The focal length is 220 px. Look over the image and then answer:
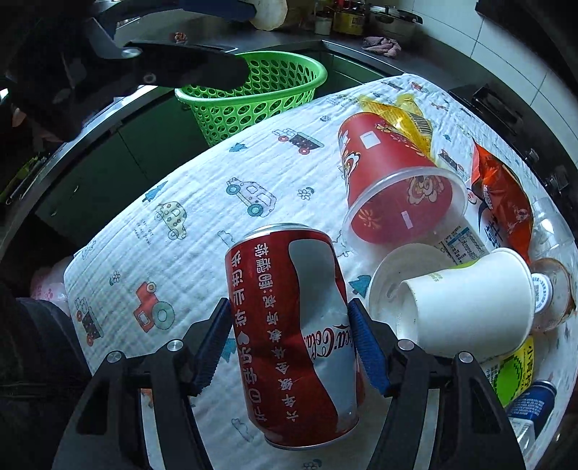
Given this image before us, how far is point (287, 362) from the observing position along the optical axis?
8.2cm

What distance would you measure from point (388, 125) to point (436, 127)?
20.9 cm

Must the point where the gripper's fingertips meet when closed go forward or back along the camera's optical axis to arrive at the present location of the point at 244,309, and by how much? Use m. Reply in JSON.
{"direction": "back", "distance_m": 0.035}

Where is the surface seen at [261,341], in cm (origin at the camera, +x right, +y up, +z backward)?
(-1.1, -4.0, -8.6)

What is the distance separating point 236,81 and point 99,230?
0.716 metres

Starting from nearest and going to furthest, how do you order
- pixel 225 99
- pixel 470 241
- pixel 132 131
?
1. pixel 470 241
2. pixel 225 99
3. pixel 132 131

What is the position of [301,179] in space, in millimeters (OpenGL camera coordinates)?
(12, 61, -197)

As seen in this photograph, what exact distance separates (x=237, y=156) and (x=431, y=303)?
0.687 ft

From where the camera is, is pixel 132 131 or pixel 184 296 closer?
pixel 184 296

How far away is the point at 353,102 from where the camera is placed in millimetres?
264

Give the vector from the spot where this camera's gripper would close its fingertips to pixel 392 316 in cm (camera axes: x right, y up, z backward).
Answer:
(7.5, -1.5, -1.5)

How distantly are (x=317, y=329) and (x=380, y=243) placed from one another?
0.099 metres

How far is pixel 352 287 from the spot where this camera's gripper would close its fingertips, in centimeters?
5.3

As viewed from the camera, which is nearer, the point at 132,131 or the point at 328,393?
the point at 328,393

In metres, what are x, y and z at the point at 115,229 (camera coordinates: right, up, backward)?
(-0.177, 0.017, -0.177)

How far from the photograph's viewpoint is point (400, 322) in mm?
139

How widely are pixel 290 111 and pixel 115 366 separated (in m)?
0.297

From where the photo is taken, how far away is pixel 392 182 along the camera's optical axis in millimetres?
102

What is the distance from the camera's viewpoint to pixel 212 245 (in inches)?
6.67

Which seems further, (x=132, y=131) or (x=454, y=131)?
(x=132, y=131)

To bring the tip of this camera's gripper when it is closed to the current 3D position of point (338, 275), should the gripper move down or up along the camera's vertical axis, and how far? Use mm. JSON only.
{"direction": "up", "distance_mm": 22}

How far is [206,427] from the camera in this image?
11.1cm

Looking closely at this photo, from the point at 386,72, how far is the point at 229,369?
0.734 metres

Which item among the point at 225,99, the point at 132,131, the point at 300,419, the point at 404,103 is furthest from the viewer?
the point at 132,131

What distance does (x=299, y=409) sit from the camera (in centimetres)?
7.3

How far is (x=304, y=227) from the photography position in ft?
0.355

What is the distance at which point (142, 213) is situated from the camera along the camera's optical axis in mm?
183
